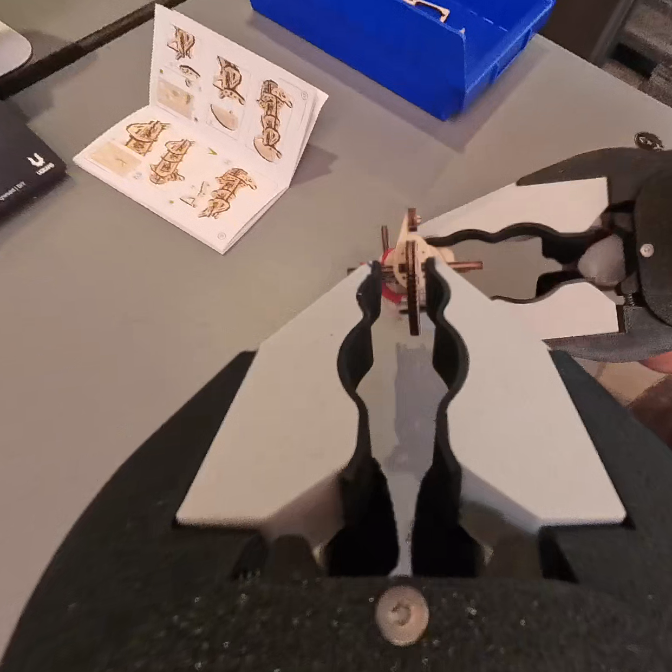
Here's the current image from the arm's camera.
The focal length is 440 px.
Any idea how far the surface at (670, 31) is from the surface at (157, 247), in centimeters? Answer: Between the surface at (670, 31) and the surface at (157, 247), the distance is 212.9 centimeters.
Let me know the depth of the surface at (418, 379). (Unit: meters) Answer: The estimated depth of the surface at (418, 379) from the camera is 0.340 meters.
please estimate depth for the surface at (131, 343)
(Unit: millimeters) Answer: The camera sees the surface at (131, 343) at a depth of 359 millimeters.
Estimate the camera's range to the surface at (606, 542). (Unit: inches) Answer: From where the picture was taken, the surface at (606, 542) is about 2.2 inches away.
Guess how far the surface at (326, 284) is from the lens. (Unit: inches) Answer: In this image, the depth of the surface at (326, 284) is roughly 14.7 inches.
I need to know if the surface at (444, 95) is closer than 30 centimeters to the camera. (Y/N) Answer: N
